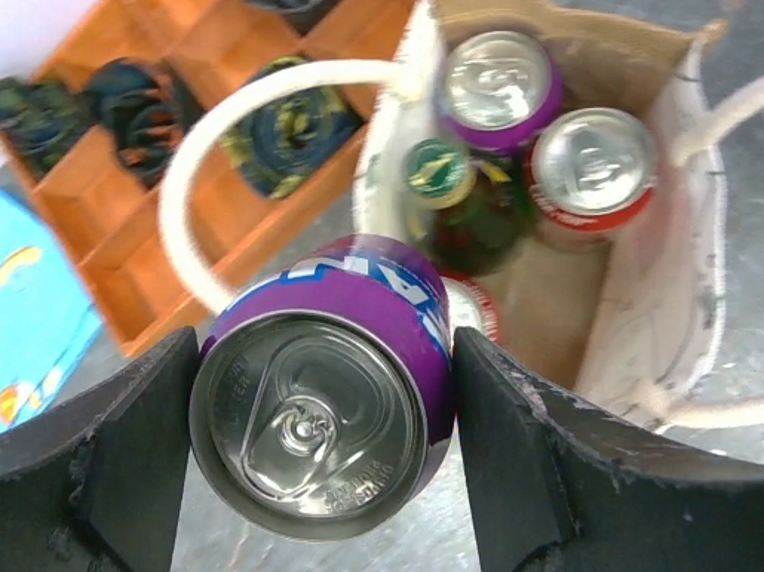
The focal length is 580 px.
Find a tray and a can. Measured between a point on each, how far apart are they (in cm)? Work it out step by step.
Tray: pixel (150, 255), depth ≈ 49.7 cm
Can: pixel (324, 353), depth ≈ 12.3 cm
Gap across the image ≈ 15.8 cm
Depth gap = 49.7 − 12.3 = 37.4 cm
Distance = √(gap across the image² + depth gap²) = √(15.8² + 37.4²) = 40.6 cm
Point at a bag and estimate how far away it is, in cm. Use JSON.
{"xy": [675, 292], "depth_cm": 27.6}
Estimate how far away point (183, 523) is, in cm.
46.7
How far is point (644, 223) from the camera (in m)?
0.334
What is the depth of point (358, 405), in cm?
12.3
